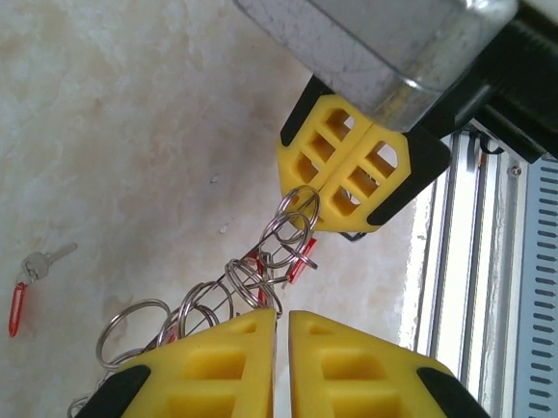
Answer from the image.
The direction the key @ x=37, y=264 must move sideways to be horizontally centred in the image is right.
the way the red tag @ x=19, y=290 has to move sideways to be horizontally centred in the shot: right.
